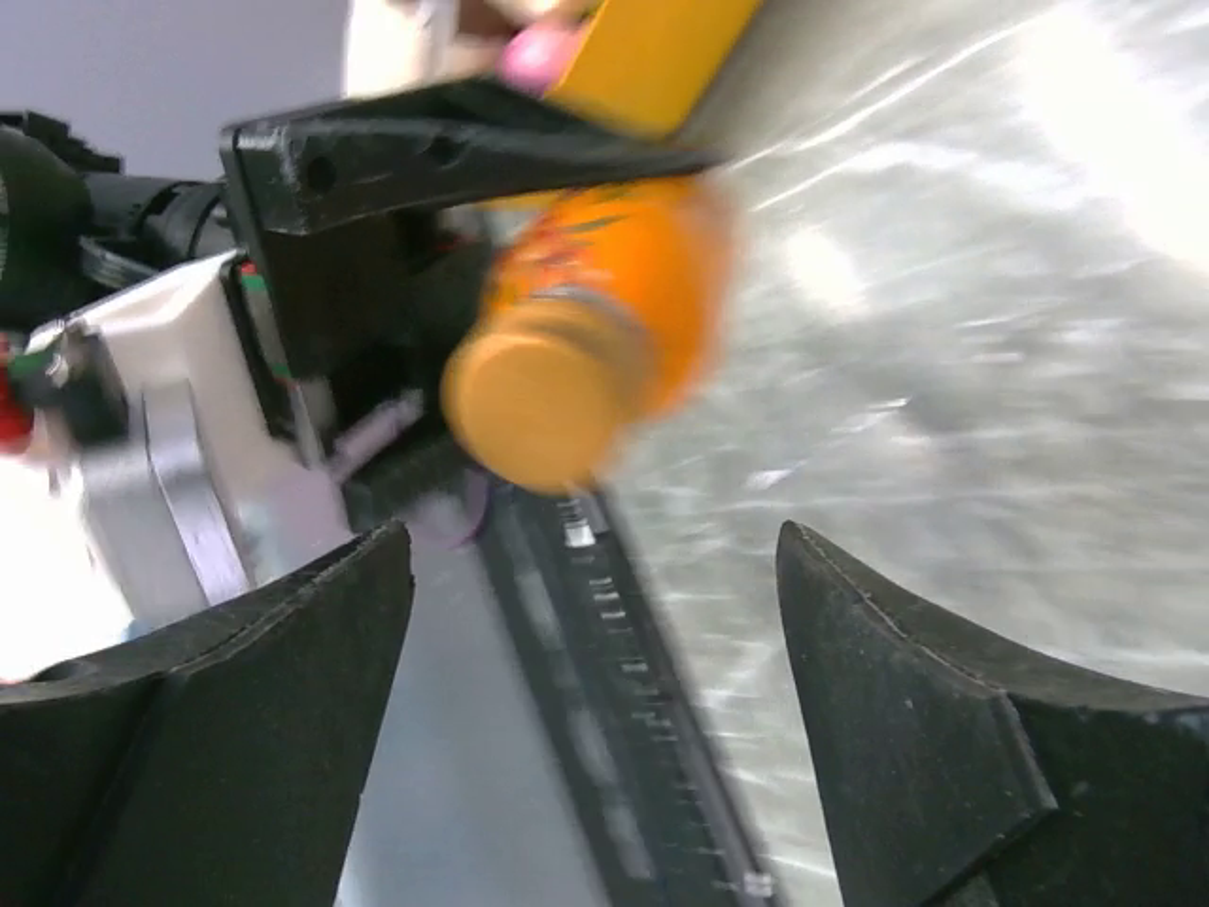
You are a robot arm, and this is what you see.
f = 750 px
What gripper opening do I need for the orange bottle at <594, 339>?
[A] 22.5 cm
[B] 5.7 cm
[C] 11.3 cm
B
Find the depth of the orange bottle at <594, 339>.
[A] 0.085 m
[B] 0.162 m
B
